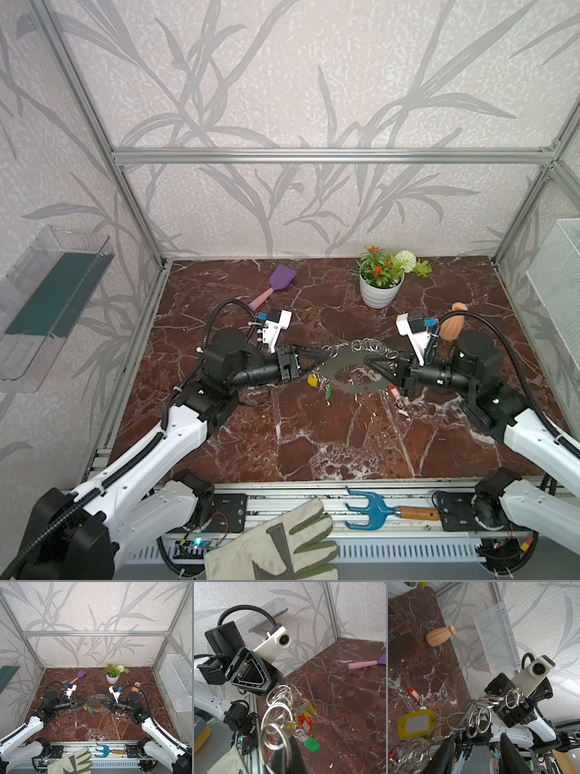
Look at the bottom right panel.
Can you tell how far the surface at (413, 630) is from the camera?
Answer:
15.7 in.
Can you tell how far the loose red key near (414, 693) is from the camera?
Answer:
13.0 in.
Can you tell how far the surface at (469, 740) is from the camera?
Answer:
18.6 in.
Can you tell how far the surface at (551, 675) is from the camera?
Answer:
27.4 in.
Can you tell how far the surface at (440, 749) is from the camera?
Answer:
2.8 in.
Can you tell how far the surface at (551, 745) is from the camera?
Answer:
17.3 in.
